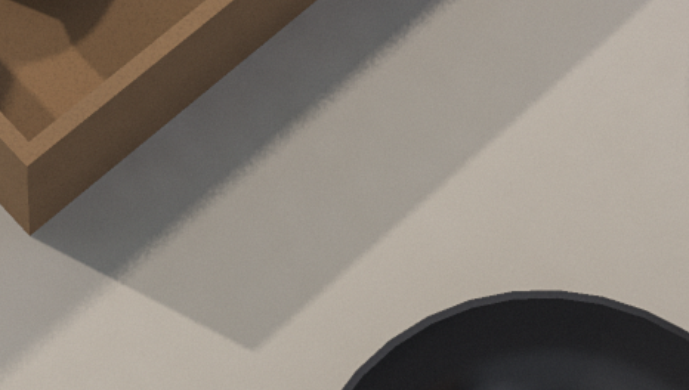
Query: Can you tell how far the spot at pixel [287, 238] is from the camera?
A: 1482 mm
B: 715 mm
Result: B
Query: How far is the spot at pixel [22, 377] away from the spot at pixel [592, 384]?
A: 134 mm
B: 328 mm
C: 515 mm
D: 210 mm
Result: D
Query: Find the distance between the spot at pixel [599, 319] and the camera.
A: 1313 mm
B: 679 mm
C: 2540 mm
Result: B
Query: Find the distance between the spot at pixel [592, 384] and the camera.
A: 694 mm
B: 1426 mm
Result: A
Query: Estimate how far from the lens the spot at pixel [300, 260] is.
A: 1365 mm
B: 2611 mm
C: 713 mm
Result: C
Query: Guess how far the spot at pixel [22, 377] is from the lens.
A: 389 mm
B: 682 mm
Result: B
